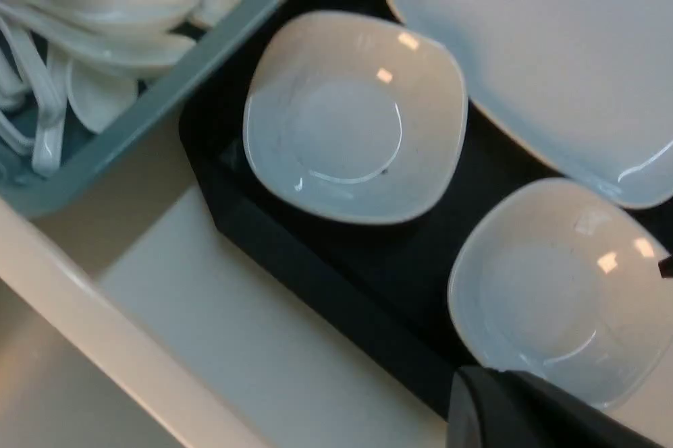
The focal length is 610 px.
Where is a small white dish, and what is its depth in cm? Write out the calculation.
Pixel: (358, 100)
Edge pixels: (249, 92), (460, 147)
Apparent span = sqrt((460 - 249)**2 + (147 - 92)**2) = 218 px
Physical span ~ 12.6 cm
Distance = focal length * physical span / apparent span = 610 * 12.6 / 218 = 35.3 cm
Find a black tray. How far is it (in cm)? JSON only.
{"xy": [366, 274], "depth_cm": 36.2}
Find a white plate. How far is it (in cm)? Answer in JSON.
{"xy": [580, 66], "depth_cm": 38.5}
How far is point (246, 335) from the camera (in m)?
0.354
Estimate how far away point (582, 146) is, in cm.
37.8
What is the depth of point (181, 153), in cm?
36.5
